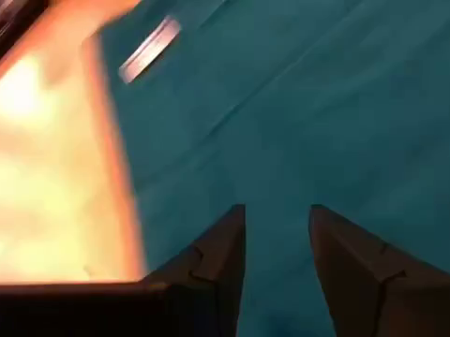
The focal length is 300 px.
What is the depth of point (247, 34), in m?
0.268
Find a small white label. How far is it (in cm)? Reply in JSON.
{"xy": [158, 38], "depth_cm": 32.4}
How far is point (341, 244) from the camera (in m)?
0.078
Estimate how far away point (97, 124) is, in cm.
31.9
